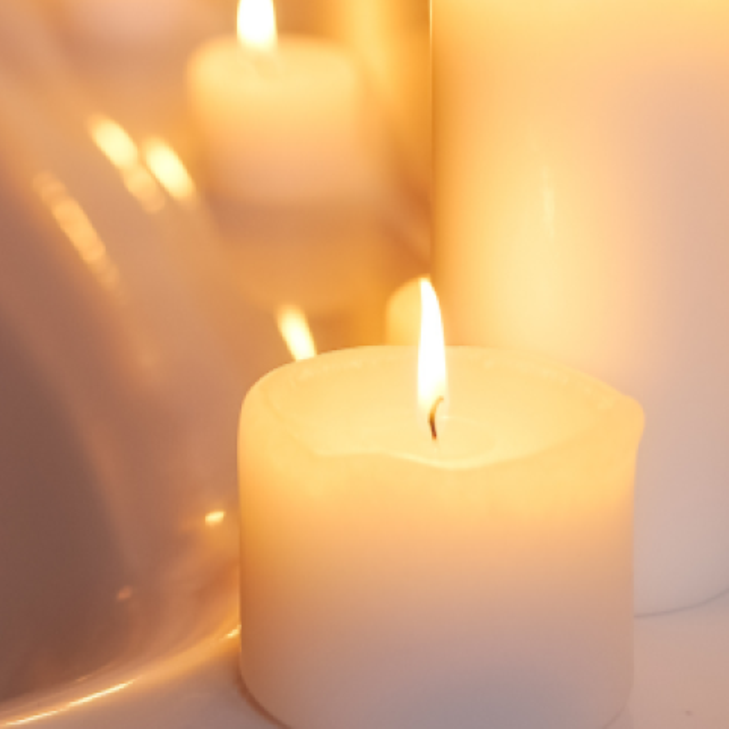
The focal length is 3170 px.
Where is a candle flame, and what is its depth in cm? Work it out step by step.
Pixel: (430, 352)
Opposite edges: (424, 276), (430, 414)
Apparent size = √((430 − 424)² + (414 − 276)²) = 138 px
Physical size ≈ 2.4 cm
Distance from the camera = focal length × physical size ÷ apparent size = 3170 × 2.4 ÷ 138 = 55.1 cm
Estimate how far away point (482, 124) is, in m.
0.58
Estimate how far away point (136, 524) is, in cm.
64.0
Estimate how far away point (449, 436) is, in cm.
55.8
